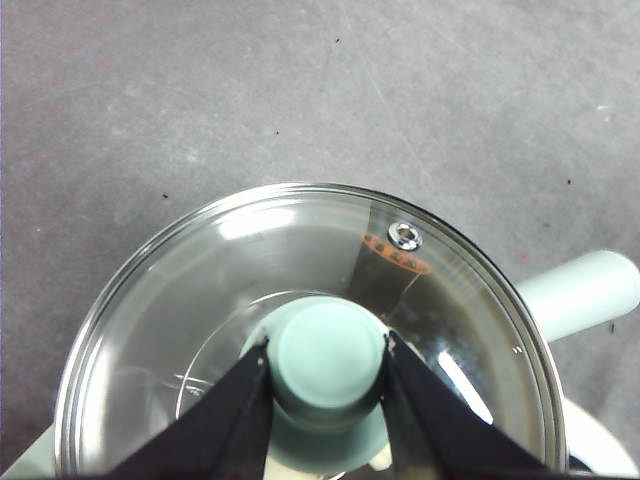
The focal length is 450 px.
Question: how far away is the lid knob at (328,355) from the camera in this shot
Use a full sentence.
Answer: From the viewpoint of this photo, the lid knob at (328,355) is 107 mm away.

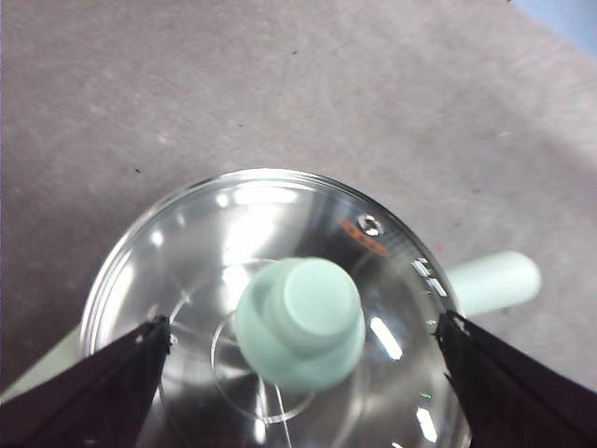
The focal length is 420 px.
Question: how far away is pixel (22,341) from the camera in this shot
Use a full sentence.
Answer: From the viewpoint of this photo, pixel (22,341) is 276 mm away.

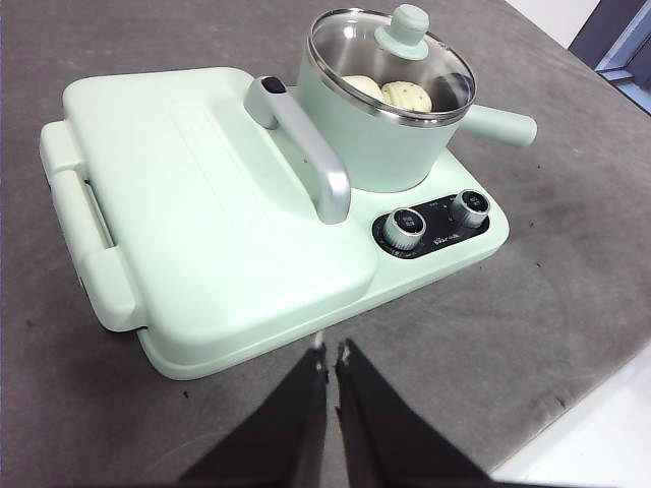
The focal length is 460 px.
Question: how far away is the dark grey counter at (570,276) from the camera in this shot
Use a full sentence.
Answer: From the viewpoint of this photo, the dark grey counter at (570,276) is 519 mm away.

